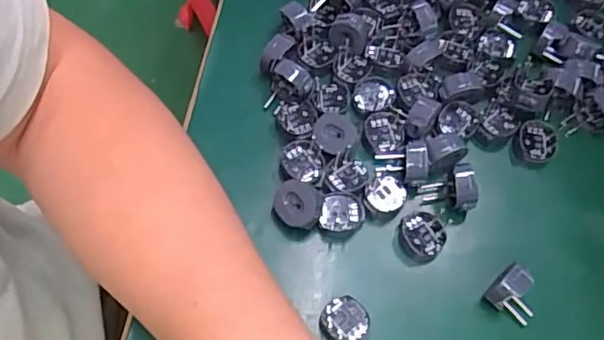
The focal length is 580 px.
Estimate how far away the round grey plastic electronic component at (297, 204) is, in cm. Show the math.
Edges: (272, 204), (322, 203)
Real size ≈ 3.0 cm
Apparent size = sqrt((322 - 272)^2 + (204 - 203)^2) = 50 px
Depth = focal length * real size / apparent size = 580 * 3.0 / 50 = 34.8 cm
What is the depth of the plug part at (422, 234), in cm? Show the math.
Edges: (422, 211), (422, 264)
Real size ≈ 3.2 cm
Apparent size = 264 - 211 = 53 px
Depth = focal length * real size / apparent size = 580 * 3.2 / 53 = 35.0 cm
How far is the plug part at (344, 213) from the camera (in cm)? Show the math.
Edges: (318, 218), (365, 218)
Real size ≈ 2.9 cm
Apparent size = 365 - 318 = 47 px
Depth = focal length * real size / apparent size = 580 * 2.9 / 47 = 35.8 cm
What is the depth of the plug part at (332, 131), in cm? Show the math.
Edges: (312, 134), (358, 134)
Real size ≈ 2.9 cm
Apparent size = 358 - 312 = 46 px
Depth = focal length * real size / apparent size = 580 * 2.9 / 46 = 36.6 cm
